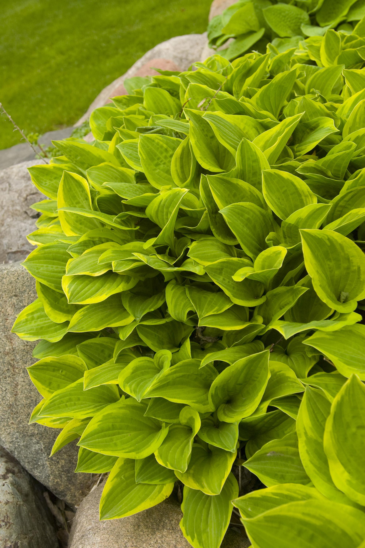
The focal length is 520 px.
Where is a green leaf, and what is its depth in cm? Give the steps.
Location: (315, 442)
Edge pixels: (307, 386), (327, 497)
Size in pixels = sqrt((327 - 307)^2 + (497 - 386)^2) = 113 px
Physical size ≈ 12.2 cm
Depth = focal length * physical size / size in pixels = 520 * 12.2 / 113 = 56.1 cm
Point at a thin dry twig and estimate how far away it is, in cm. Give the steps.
Location: (217, 91)
Edge pixels: (205, 109), (226, 69)
Size in pixels = sqrt((226 - 205)^2 + (109 - 69)^2) = 45 px
Physical size ≈ 7.5 cm
Depth = focal length * physical size / size in pixels = 520 * 7.5 / 45 = 86.7 cm
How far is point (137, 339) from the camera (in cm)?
75.2
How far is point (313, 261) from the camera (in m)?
0.62
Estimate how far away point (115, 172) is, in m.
0.87
